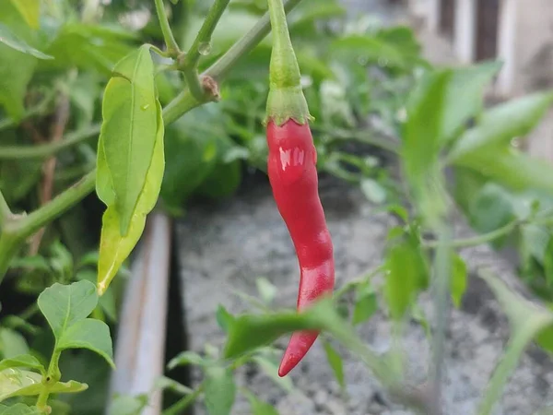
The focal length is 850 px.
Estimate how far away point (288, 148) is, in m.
0.17
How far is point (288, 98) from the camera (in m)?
0.17
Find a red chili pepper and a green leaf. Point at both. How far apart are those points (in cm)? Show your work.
Red chili pepper: pixel (300, 220), depth ≈ 18.2 cm
Green leaf: pixel (111, 217), depth ≈ 16.6 cm
Offset in the image plane ≈ 3.8 cm
Depth offset = 18.2 - 16.6 = 1.6 cm
Total distance = √(offset in the image plane² + depth offset²) = √(3.8² + 1.6²) = 4.1 cm
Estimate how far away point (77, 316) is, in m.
0.17
